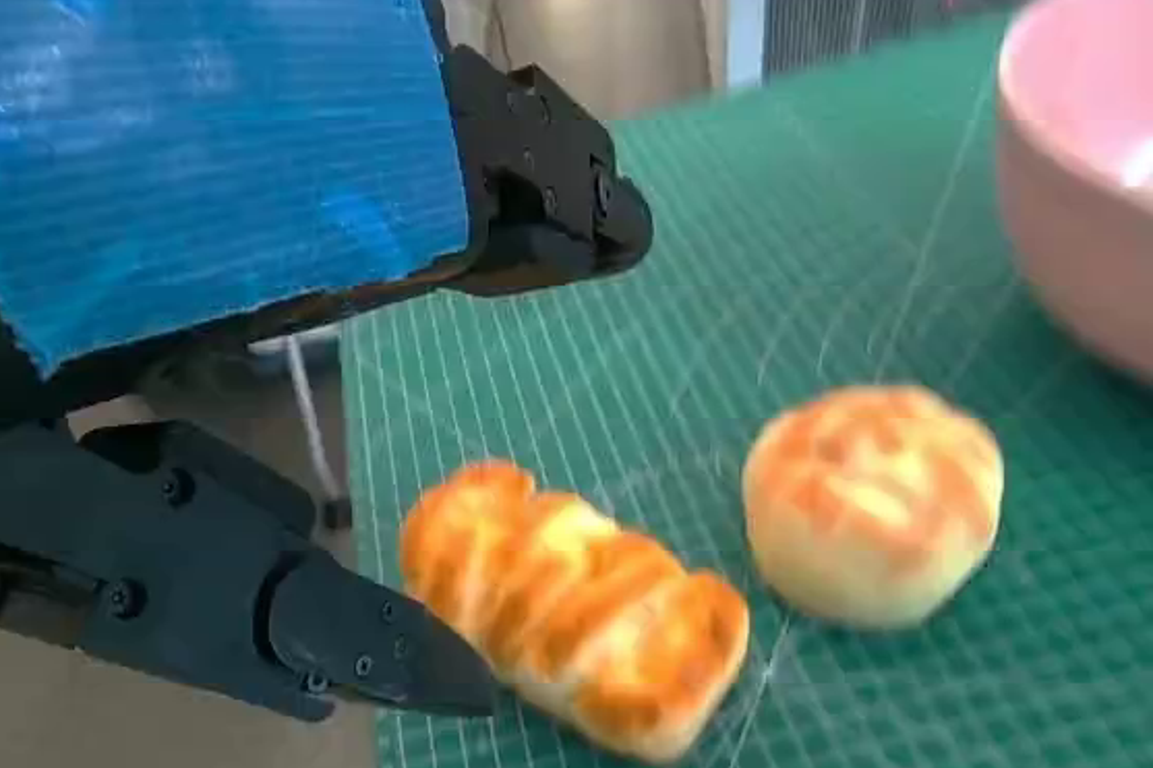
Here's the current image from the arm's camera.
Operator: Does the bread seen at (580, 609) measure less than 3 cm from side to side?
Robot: No
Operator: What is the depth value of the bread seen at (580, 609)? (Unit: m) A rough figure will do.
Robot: 0.22 m
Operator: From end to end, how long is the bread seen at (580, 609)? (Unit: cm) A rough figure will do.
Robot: 11 cm
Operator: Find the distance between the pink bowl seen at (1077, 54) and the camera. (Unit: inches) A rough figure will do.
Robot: 12 in
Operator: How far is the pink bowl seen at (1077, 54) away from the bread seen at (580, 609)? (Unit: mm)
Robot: 290 mm
